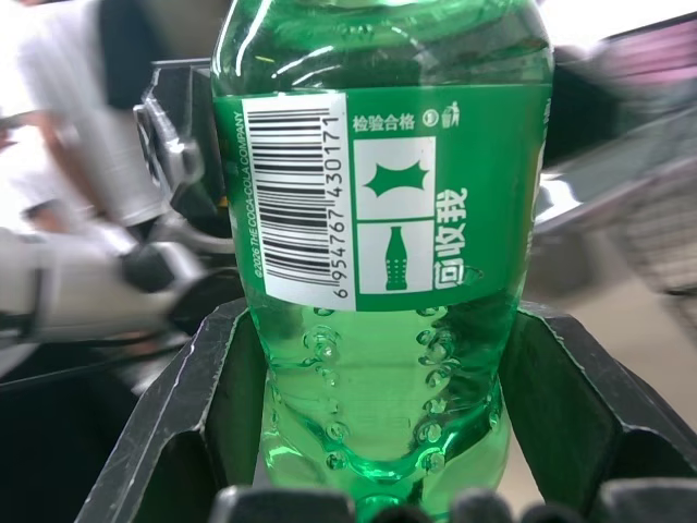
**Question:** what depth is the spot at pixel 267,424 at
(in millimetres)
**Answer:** roughly 92 mm

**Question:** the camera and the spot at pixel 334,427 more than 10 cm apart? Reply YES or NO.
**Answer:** NO

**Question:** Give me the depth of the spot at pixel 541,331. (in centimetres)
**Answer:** roughly 7.7 cm

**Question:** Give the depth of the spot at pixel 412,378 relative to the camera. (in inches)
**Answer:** roughly 2.9 in

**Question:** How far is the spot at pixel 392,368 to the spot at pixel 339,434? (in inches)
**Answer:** roughly 0.7 in

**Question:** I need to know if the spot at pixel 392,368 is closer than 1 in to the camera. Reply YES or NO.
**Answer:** NO

